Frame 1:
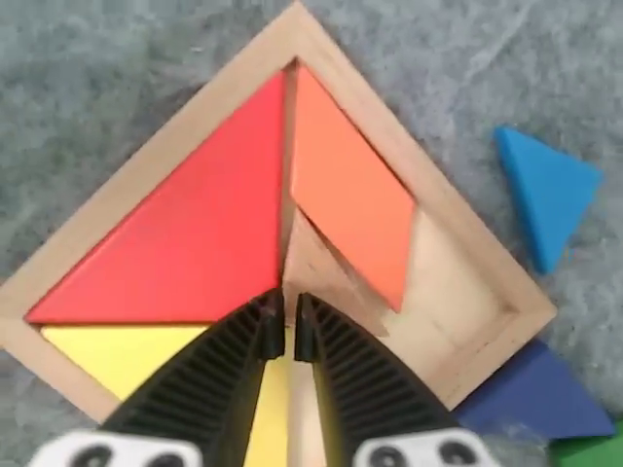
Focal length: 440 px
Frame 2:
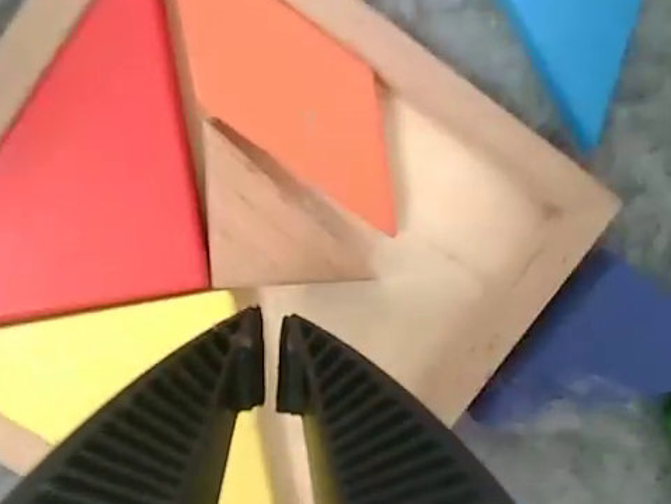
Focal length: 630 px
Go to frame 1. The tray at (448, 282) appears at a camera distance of 14 cm.
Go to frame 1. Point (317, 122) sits 13 cm from the camera.
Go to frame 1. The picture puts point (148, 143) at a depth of 13 cm.
